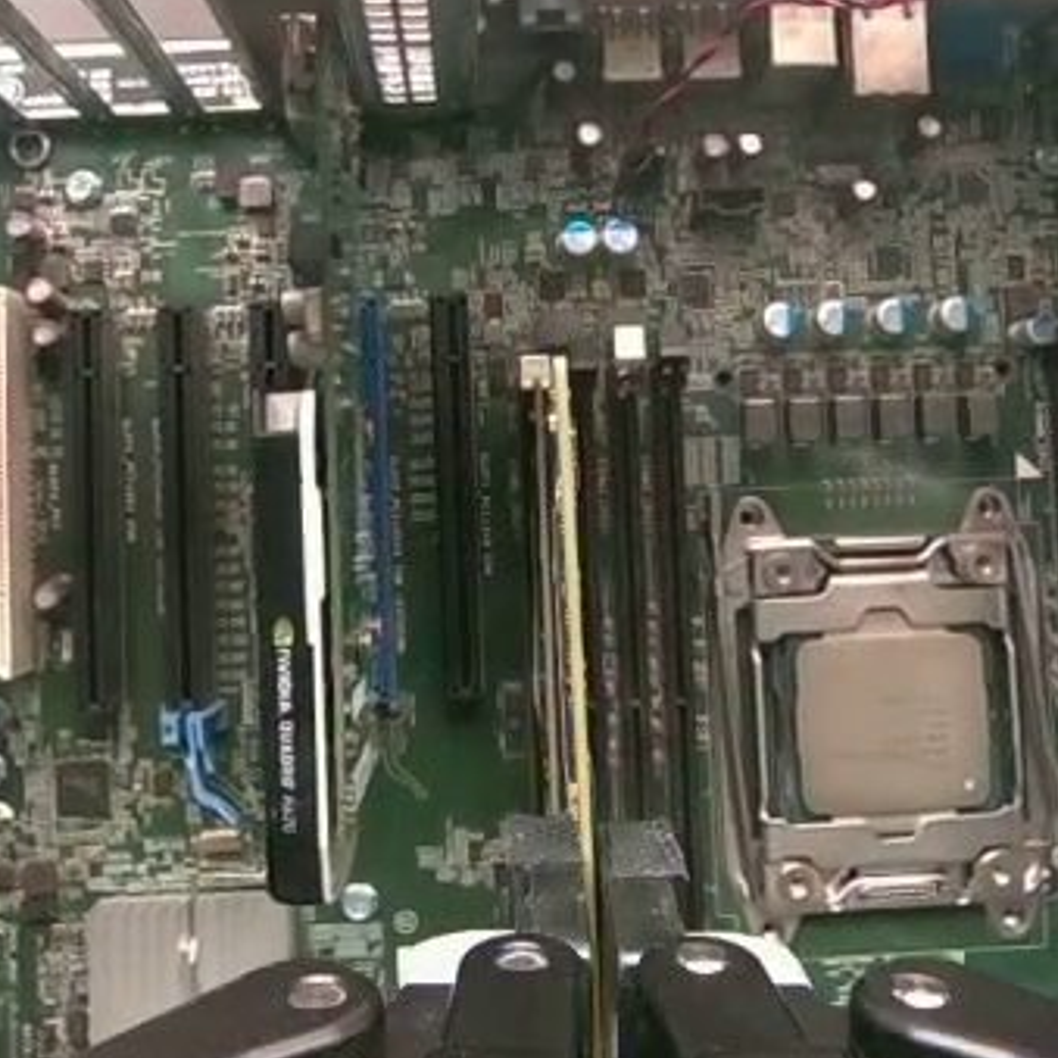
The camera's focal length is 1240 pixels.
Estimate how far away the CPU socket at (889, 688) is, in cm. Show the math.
Real size: about 8.3 cm
Edge pixels: (886, 537), (895, 905)
Size in the image = sqrt((895 - 886)^2 + (905 - 537)^2) = 368 px
Distance from the camera = focal length * real size / size in the image = 1240 * 8.3 / 368 = 28.0 cm
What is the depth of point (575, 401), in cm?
28.0
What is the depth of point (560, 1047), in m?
0.096
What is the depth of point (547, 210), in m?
0.290
